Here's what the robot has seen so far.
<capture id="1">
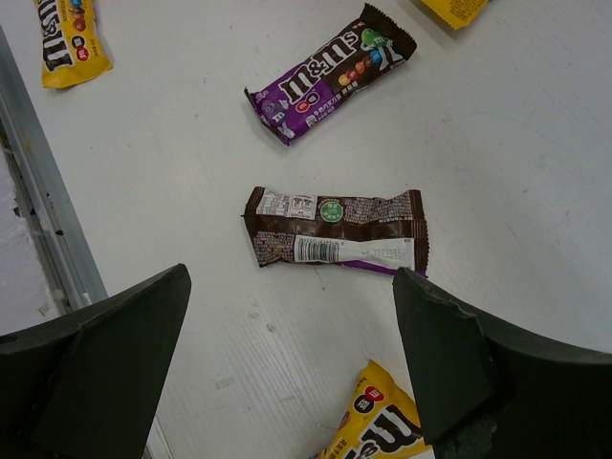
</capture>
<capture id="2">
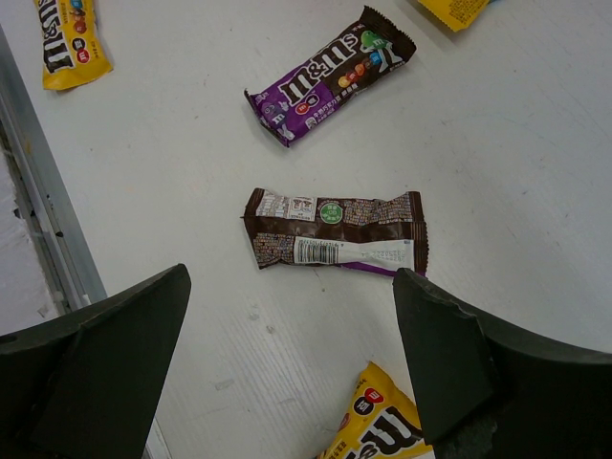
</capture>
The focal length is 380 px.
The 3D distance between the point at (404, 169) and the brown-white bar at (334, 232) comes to 7.4 cm.
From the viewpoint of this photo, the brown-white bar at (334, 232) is 26.3 cm away.
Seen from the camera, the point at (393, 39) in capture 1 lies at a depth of 28.3 cm.
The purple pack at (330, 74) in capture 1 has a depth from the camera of 28.5 cm.
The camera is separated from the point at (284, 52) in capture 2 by 32.2 cm.
